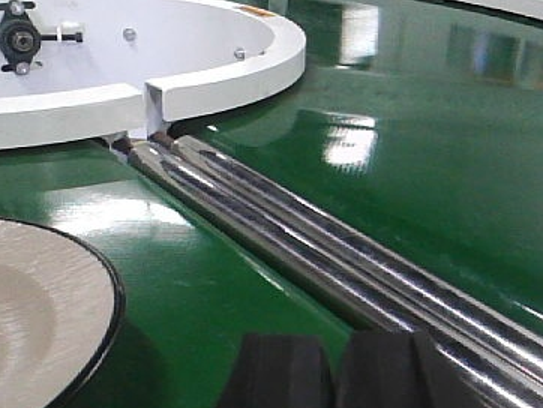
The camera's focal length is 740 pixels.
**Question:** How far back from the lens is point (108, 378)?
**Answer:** Roughly 36.3 centimetres.

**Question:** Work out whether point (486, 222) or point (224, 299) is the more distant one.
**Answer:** Point (486, 222).

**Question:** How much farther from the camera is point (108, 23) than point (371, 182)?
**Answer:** Roughly 55.5 centimetres.

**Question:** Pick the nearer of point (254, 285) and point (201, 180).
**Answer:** Point (254, 285).

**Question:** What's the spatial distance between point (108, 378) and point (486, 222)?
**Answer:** Roughly 29.4 centimetres.

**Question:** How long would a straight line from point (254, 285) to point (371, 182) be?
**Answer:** Roughly 19.3 centimetres.

